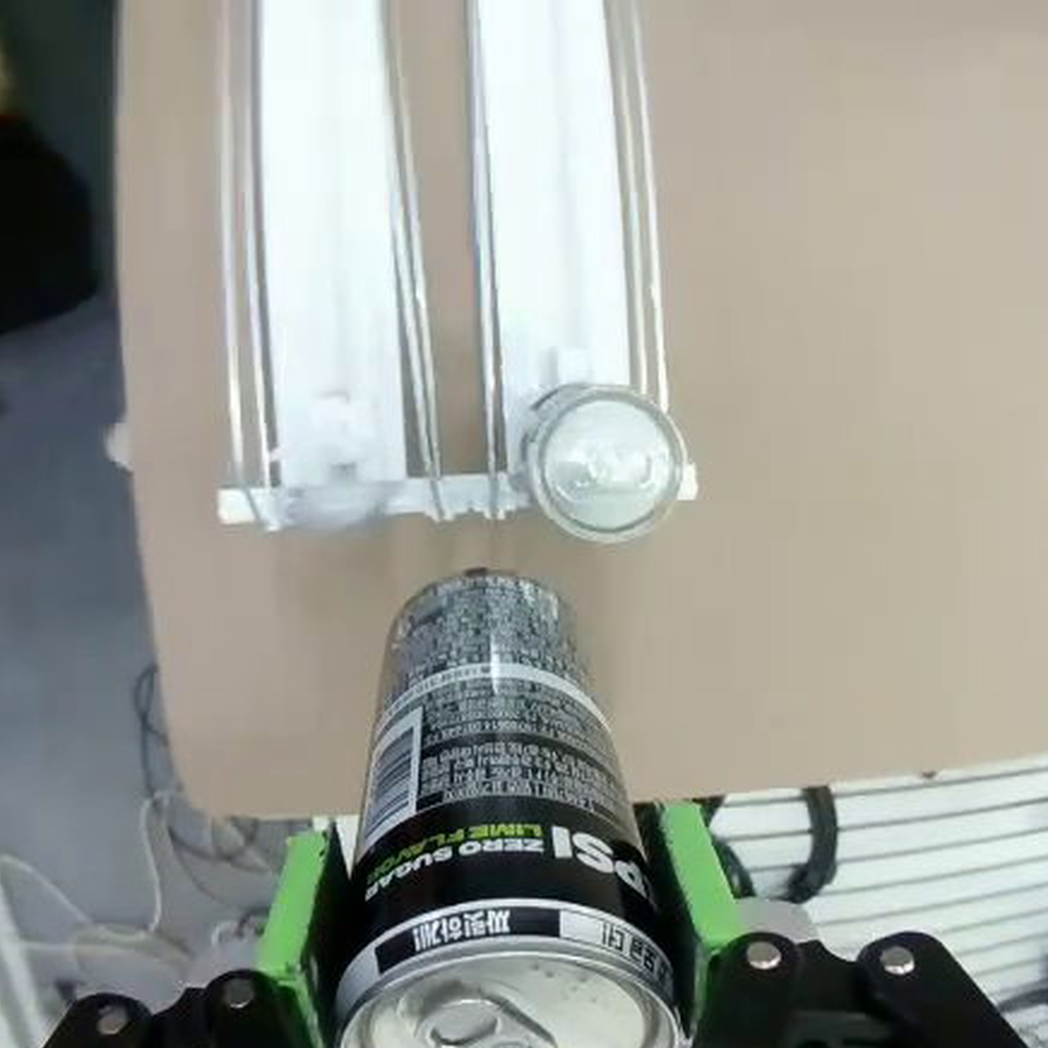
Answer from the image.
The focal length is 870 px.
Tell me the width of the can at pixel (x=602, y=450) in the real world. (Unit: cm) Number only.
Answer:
5.8
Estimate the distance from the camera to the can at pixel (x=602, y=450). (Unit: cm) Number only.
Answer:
30.1
